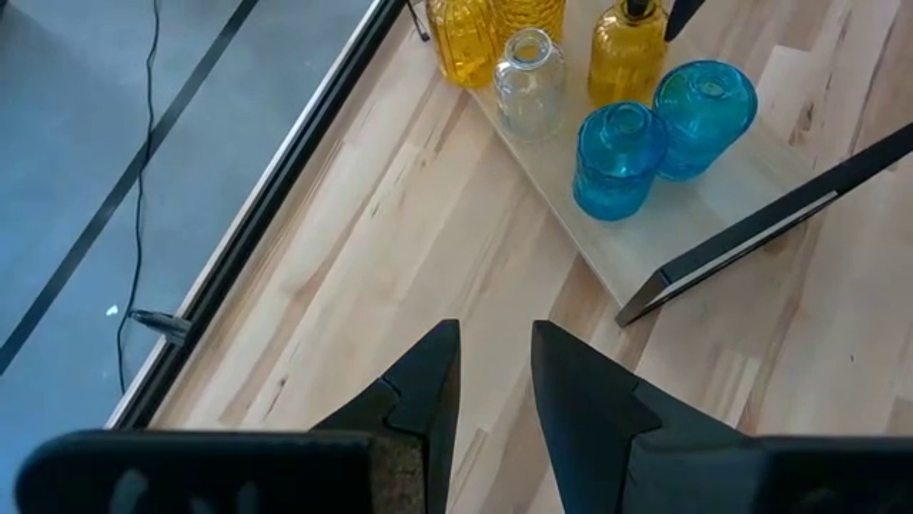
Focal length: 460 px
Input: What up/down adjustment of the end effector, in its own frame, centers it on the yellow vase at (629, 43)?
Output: Up: 9.3 centimetres.
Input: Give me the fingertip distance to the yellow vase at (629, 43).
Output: 33.6 centimetres.
